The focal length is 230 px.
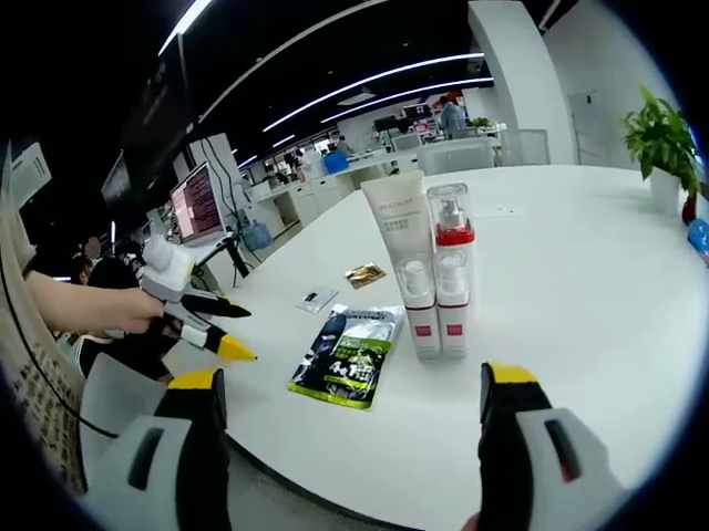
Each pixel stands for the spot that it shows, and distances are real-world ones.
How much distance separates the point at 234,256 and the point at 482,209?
0.814 m

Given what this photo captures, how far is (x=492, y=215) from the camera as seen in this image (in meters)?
0.472

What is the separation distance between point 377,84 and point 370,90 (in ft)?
0.737

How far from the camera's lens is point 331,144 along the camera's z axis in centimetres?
510.1

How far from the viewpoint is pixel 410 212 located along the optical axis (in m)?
0.208

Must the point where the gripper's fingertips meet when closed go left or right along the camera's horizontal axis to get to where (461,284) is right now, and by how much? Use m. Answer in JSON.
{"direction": "right", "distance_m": 0.077}

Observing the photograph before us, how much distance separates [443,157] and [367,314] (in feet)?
3.668

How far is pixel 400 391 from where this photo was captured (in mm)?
211

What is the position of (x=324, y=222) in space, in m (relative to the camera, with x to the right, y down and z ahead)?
(-0.104, -0.158, 0.863)

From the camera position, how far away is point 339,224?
777 millimetres

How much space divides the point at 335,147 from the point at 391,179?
18.968 feet

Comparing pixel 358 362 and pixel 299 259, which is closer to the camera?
pixel 358 362

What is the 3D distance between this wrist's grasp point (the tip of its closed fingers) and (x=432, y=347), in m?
0.115

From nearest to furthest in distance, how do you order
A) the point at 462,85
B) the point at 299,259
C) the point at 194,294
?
the point at 194,294, the point at 299,259, the point at 462,85

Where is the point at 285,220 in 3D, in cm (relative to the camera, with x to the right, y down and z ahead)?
(-117.9, -78.5, 397.0)

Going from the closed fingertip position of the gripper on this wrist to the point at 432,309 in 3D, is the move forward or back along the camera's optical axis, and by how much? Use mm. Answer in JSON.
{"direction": "forward", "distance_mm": 65}

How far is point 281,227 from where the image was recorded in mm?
3841

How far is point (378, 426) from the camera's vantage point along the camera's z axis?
18.3 cm

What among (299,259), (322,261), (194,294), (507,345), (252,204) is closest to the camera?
(507,345)

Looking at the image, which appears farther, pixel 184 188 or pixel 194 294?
pixel 184 188

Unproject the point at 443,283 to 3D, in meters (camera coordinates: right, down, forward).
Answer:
(0.074, 0.015, 0.178)

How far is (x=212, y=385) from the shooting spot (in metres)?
0.077

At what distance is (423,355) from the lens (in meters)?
0.228

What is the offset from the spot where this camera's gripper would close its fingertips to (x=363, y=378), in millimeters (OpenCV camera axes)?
(2, 72, 110)

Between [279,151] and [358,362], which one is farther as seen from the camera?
[279,151]

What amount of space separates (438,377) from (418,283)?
10.9 cm

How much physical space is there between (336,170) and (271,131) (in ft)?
11.027
